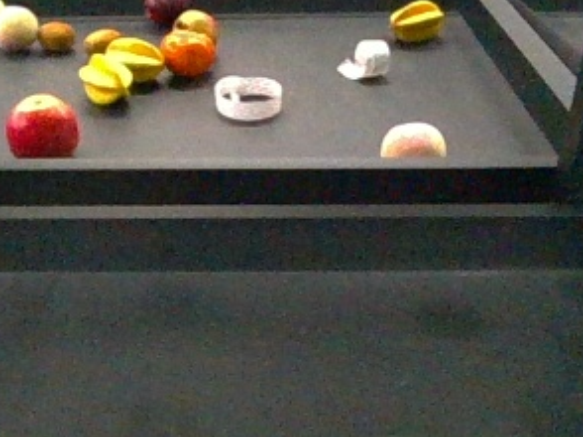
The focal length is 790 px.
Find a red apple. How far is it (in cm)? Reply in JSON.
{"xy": [40, 122], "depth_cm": 103.2}
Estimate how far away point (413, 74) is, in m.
1.285
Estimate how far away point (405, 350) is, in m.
0.750
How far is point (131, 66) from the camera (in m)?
1.247
